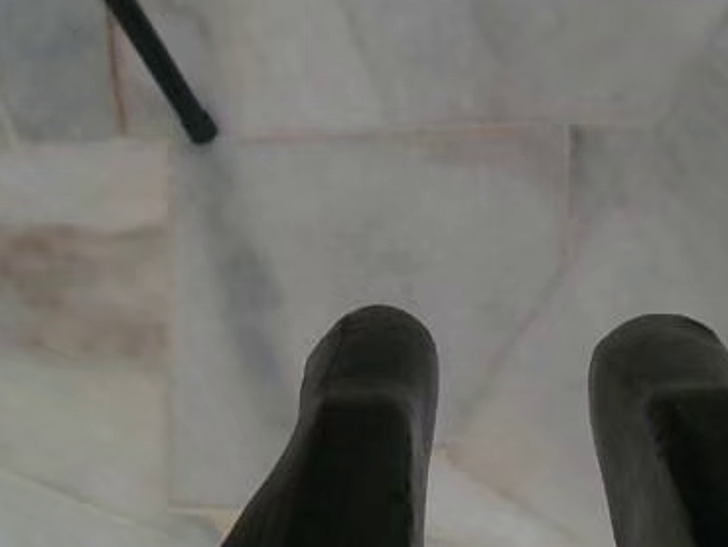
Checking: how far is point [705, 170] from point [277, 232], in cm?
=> 33.8 cm or so.
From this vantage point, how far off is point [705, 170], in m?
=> Estimated at 0.574 m.
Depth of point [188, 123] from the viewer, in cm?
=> Close to 65.6 cm.
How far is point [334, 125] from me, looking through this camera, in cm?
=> Its depth is about 65.3 cm.
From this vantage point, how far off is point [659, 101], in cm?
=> Depth: 58.7 cm.
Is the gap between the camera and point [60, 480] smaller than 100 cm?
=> yes
